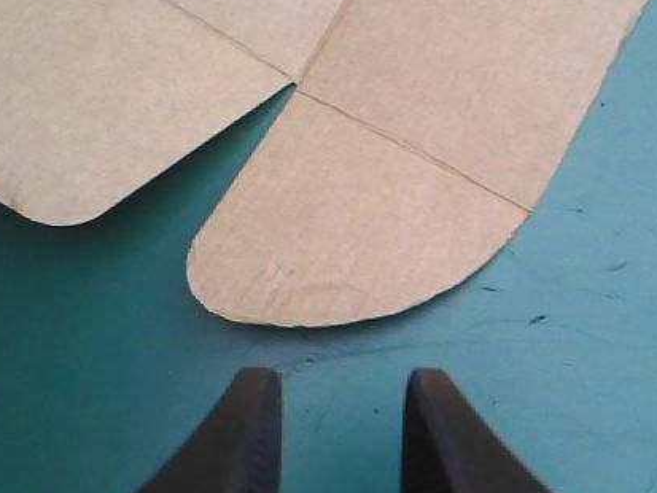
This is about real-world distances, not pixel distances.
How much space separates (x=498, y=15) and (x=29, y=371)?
4.45 inches

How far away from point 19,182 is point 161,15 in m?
0.043

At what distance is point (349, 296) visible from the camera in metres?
0.141

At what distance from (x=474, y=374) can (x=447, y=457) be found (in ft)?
0.170

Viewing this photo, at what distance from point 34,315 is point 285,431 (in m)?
0.052

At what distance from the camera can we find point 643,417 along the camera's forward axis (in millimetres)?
140

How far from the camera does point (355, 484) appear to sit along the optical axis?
141mm

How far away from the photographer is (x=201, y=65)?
5.92 inches

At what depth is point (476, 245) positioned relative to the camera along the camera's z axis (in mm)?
144

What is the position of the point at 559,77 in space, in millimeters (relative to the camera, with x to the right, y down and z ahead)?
(45, -33, 151)

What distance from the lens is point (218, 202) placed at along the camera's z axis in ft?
0.497

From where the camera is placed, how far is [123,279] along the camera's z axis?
0.150m

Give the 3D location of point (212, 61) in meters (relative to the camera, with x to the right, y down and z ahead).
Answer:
(-0.022, -0.036, 0.151)

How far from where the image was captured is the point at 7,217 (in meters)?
0.154

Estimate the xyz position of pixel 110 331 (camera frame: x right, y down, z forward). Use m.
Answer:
(-0.041, 0.016, 0.148)

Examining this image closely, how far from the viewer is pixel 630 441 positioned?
5.48 inches

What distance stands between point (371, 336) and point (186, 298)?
35mm

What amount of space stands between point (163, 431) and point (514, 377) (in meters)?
0.064
